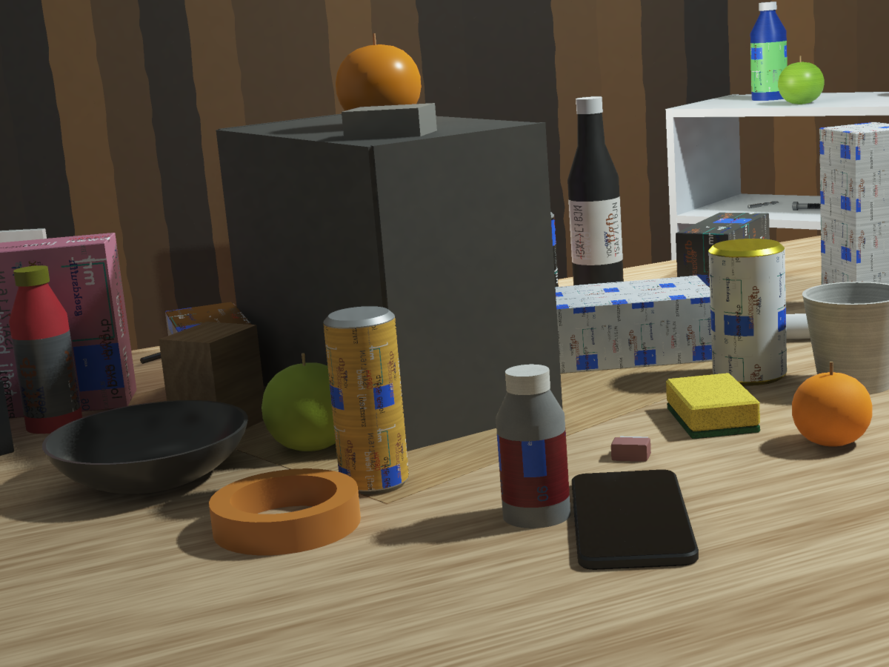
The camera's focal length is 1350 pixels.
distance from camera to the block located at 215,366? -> Approximately 1.16 m
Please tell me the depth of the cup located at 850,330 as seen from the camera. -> Approximately 1.13 m
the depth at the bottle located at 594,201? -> Approximately 1.57 m
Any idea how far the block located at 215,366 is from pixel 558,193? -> Approximately 3.02 m
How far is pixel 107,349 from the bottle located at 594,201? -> Approximately 0.59 m
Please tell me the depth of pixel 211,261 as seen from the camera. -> Approximately 4.04 m
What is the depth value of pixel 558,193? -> Approximately 4.10 m
